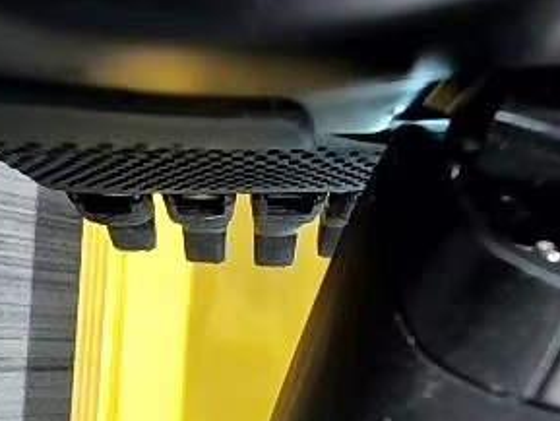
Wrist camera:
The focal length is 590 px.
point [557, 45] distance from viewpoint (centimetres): 5
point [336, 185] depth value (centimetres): 11
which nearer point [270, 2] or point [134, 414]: point [270, 2]
